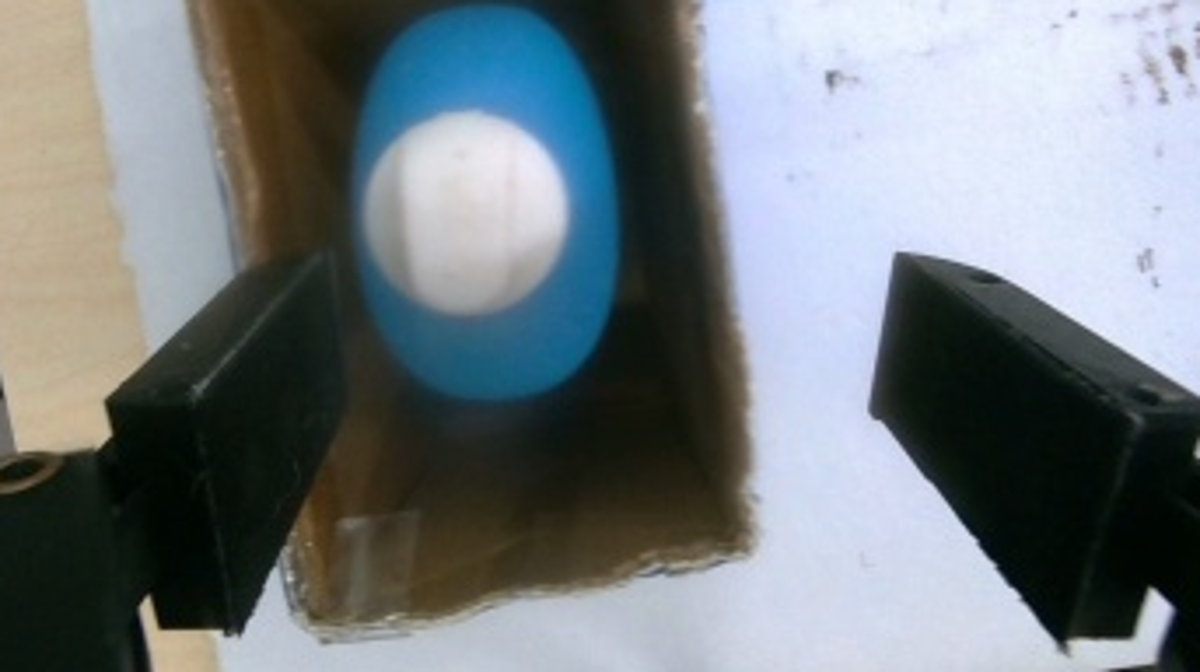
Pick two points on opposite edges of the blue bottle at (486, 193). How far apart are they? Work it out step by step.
Real size: about 8.3 cm
Endpoints: (486, 5), (486, 400)
Apparent size = 400 - 5 = 395 px
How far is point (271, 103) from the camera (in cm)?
17.7
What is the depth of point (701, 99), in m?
0.146
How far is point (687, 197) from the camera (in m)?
0.160
